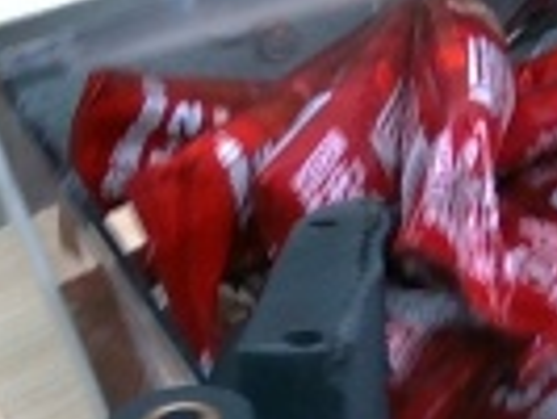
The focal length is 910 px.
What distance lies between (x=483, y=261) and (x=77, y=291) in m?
0.057

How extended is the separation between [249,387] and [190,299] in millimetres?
41

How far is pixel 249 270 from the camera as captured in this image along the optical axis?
108 millimetres

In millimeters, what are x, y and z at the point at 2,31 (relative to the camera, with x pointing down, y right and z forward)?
(-22, -33, 118)

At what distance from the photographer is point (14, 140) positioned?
122 mm

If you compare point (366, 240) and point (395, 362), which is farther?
point (395, 362)

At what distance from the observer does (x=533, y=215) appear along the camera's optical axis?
144 mm

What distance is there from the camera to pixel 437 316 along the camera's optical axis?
116 mm

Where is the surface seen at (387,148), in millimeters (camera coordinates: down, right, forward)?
(-9, 17, 135)

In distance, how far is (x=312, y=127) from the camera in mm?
128

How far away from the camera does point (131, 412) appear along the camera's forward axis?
0.072 m

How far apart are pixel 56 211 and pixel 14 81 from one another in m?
0.018

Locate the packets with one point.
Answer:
(500, 224)

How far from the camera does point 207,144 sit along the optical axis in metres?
0.124

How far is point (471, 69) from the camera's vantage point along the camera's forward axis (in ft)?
0.459

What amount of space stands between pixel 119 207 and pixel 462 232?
0.047 metres

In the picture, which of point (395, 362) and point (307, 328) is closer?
point (307, 328)
